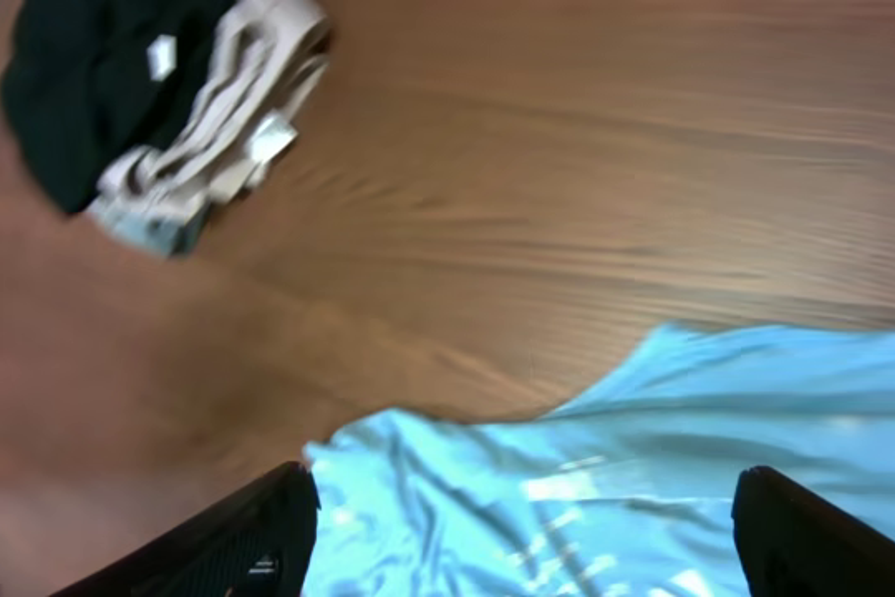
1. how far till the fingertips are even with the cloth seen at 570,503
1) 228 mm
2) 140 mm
1)
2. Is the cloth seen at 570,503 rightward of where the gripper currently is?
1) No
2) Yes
2)
